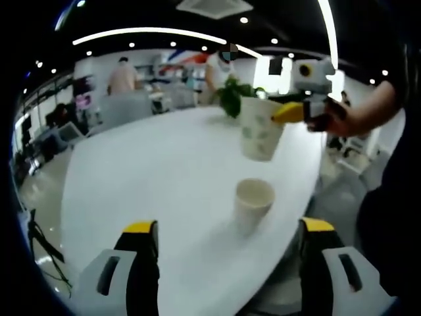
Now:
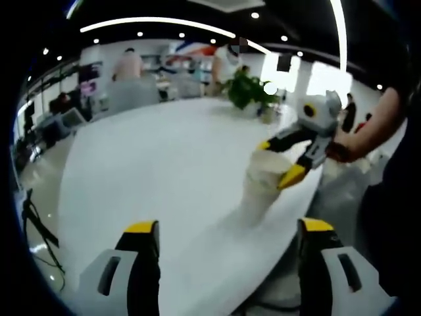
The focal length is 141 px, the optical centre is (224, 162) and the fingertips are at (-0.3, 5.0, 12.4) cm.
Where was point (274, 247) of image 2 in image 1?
[272, 251]
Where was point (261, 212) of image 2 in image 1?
[258, 218]
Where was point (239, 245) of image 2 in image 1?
[238, 251]
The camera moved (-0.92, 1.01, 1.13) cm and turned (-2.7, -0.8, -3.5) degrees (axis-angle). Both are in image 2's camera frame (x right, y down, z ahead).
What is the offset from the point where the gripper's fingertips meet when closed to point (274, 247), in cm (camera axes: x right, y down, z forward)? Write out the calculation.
In image 1: (272, 251)
Lens distortion: too large to triangulate
Estimated depth ≈ 22.9 cm
Right of the camera ≈ 9.9 cm
Down from the camera ≈ 16.9 cm
From the fingertips = (right, down, depth) - fingertips = (9.9, 16.9, 22.9) - (-0.3, 5.0, 12.4) = (10.2, 11.9, 10.5) cm
Would closing now pinch that exact spot? no
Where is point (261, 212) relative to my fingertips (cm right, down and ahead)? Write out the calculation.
In image 1: (258, 218)
Lens distortion: small
Corrected for the turn = (258, 218) rotated by (2.7, 0.8, 3.5) degrees = (256, 213)
Parallax in x = 256 - 261 = -5 px, too small to triangulate
Estimated depth ≈ 25.1 cm
Right of the camera ≈ 7.0 cm
Down from the camera ≈ 9.6 cm
From the fingertips = (right, down, depth) - fingertips = (7.0, 9.6, 25.1) - (-0.3, 5.0, 12.4) = (7.3, 4.6, 12.7) cm
Would closing now pinch that exact spot? no
